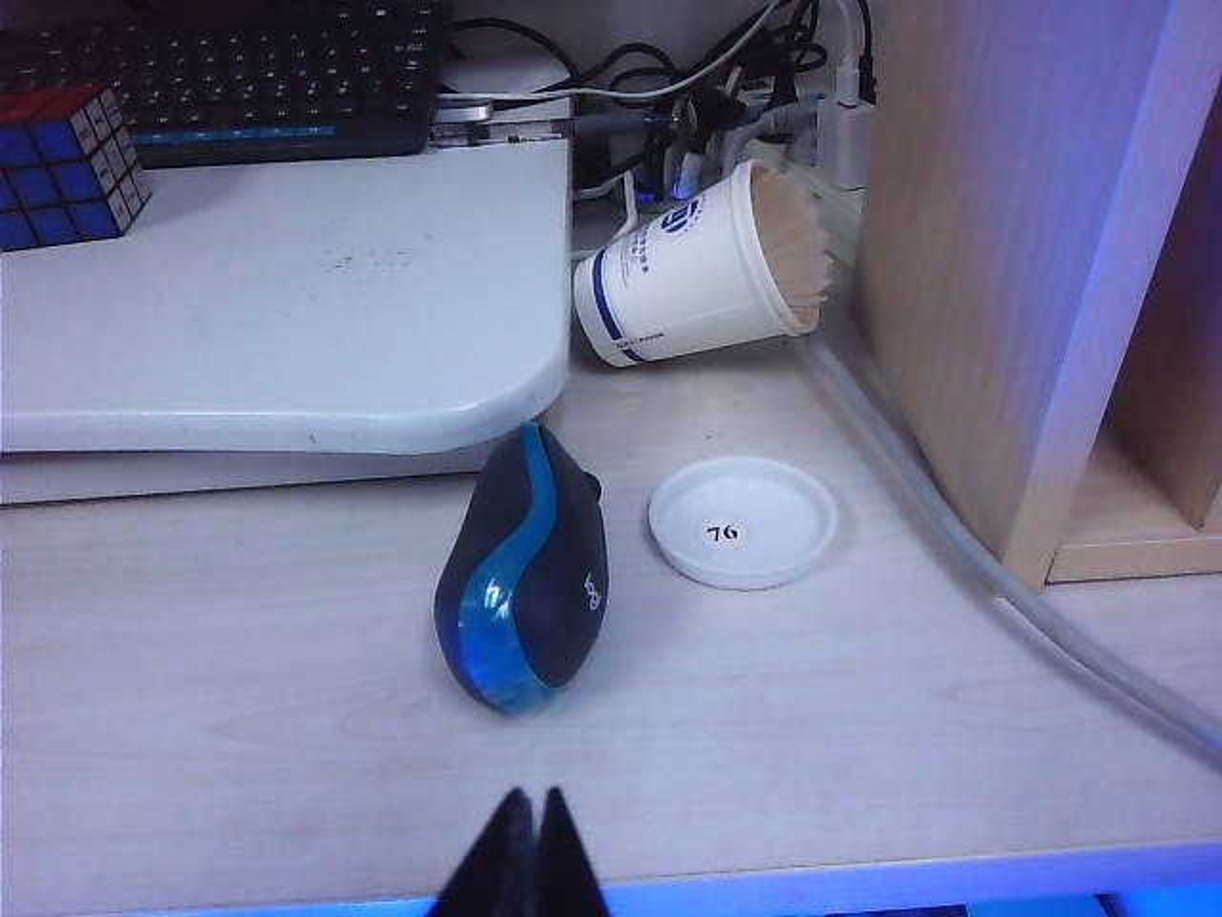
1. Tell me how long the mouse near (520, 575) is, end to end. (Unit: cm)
Approximately 8.1 centimetres
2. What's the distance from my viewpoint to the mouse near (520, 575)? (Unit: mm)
Approximately 244 millimetres
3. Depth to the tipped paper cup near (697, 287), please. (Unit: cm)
Approximately 35.9 centimetres
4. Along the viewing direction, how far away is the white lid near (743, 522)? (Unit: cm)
Approximately 32.4 centimetres
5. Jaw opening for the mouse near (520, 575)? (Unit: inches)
Approximately 2.0 inches
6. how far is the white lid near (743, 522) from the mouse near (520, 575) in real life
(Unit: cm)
Approximately 10.9 centimetres
